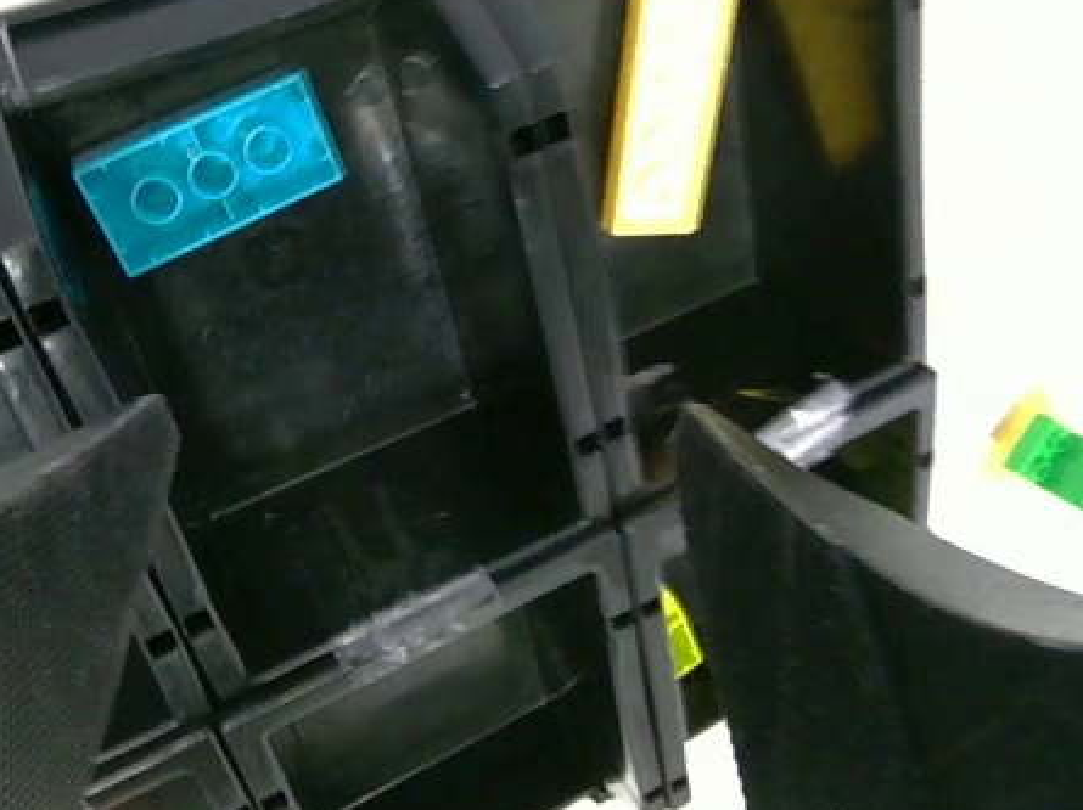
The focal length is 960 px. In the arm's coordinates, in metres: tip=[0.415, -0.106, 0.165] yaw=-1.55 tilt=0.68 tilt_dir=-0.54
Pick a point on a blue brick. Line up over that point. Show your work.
Blue brick: at (176, 186)
Where the gripper would land: (256, 230)
Offset right in the picture ≈ -0.020 m
Offset up in the picture ≈ 0.013 m
Picture right, in the arm's axes = (cos(yaw), sin(yaw)) = (cos(-1.55), sin(-1.55)) = (0.021, -1.000)
Picture up, in the arm's axes = (-sin(yaw), cos(yaw)) = (1.000, 0.021)
Move = offset right × picture right + offset up × picture up = -0.020 × (0.021, -1.000) + 0.013 × (1.000, 0.021) = (0.013, 0.020) m
Target = tip + move = (0.415, -0.106) + (0.013, 0.020) = (0.428, -0.086) m
Length of the move = √(0.013² + 0.020²) = 0.024 m
Already lined up (within 0.02 m)? 0.024 ≥ 0.02, so no
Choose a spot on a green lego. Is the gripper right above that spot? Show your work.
Green lego: at (1069, 465)
Where the gripper would land: (256, 230)
Offset right in the picture ≈ 0.365 m
Offset up in the picture ≈ -0.143 m
Picture right, in the arm's axes = (cos(yaw), sin(yaw)) = (cos(-1.55), sin(-1.55)) = (0.021, -1.000)
Picture up, in the arm's axes = (-sin(yaw), cos(yaw)) = (1.000, 0.021)
Move = offset right × picture right + offset up × picture up = 0.365 × (0.021, -1.000) + (-0.143) × (1.000, 0.021) = (-0.135, -0.368) m
Target = tip + move = (0.415, -0.106) + (-0.135, -0.368) = (0.280, -0.474) m
Length of the move = √((-0.135)² + (-0.368)²) = 0.392 m
Lined up (within 0.02 m)? 0.392 ≥ 0.02, so no
